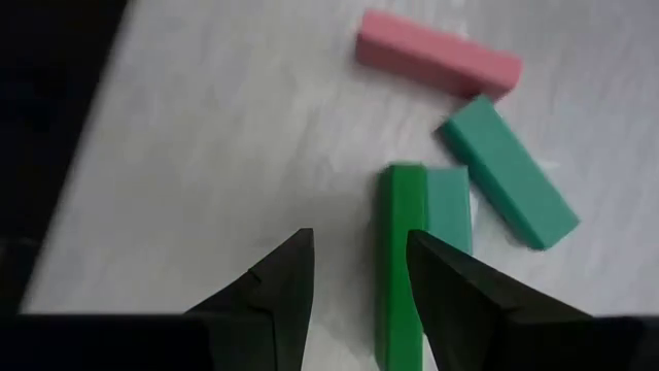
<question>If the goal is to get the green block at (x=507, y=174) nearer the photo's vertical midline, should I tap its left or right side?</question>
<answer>right</answer>
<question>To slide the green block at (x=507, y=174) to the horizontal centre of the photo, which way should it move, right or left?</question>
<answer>left</answer>
